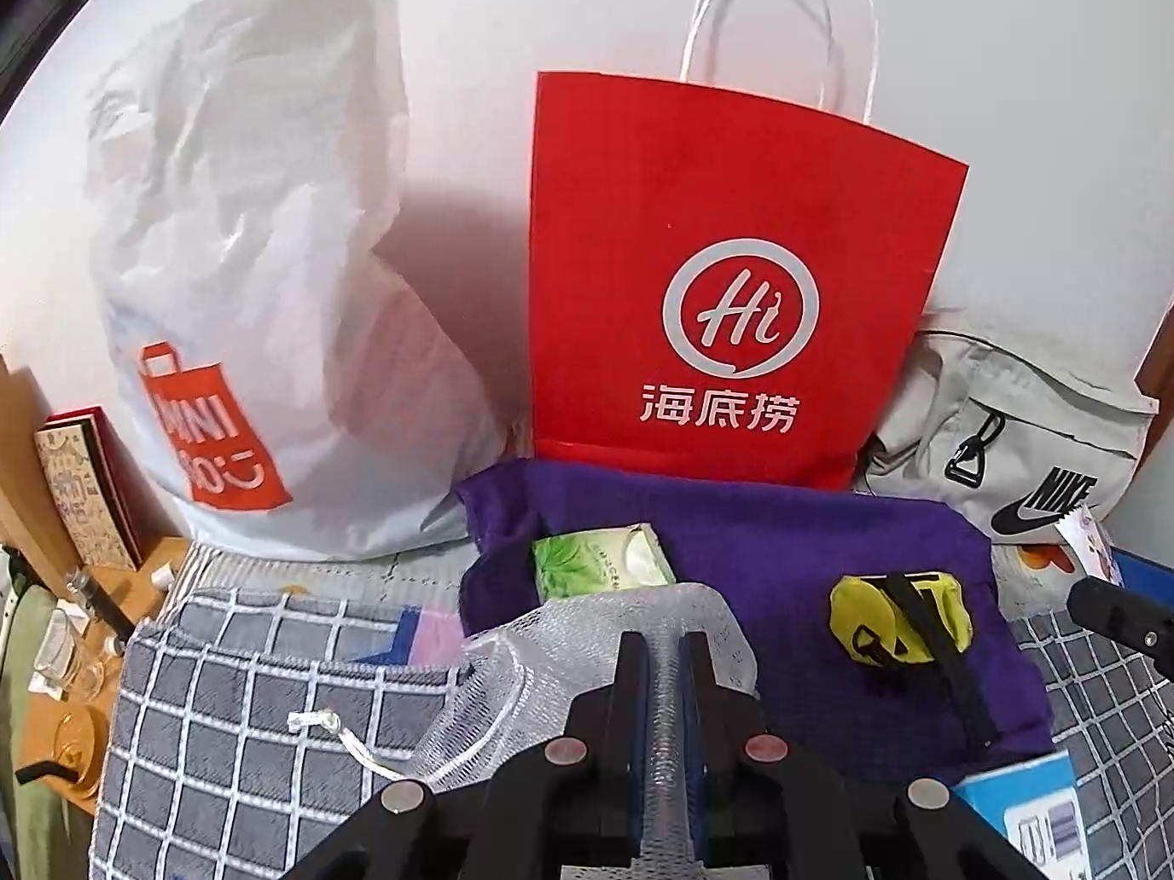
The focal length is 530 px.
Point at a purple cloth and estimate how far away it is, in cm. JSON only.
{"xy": [796, 553], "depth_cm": 35.1}
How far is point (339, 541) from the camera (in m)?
0.262
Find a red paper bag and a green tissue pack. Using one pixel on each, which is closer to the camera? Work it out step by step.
Red paper bag: pixel (728, 315), depth ≈ 26.3 cm
Green tissue pack: pixel (604, 562), depth ≈ 29.6 cm
Comparison: 26.3 < 29.6
Answer: red paper bag
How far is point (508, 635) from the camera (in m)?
0.139
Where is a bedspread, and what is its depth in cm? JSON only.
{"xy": [241, 732], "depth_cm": 20.4}
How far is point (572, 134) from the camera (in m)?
0.189
